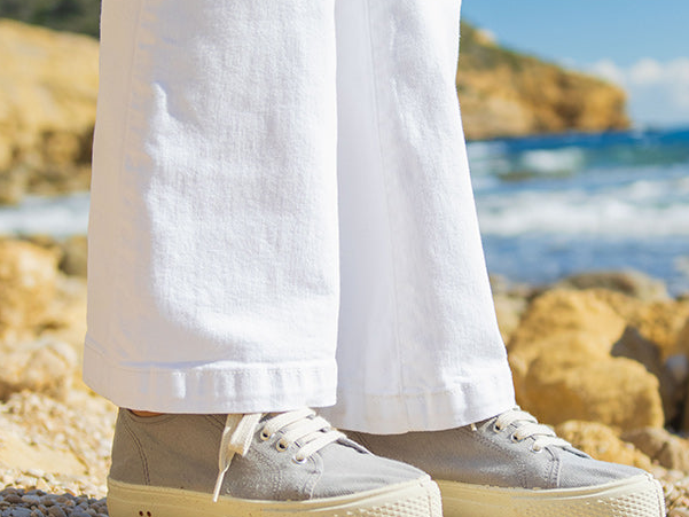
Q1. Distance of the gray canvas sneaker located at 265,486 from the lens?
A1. roughly 40.6 inches

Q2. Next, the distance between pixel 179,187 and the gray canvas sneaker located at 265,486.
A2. roughly 8.9 inches

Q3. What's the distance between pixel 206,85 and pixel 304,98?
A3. roughly 2.8 inches

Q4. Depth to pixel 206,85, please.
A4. roughly 39.1 inches

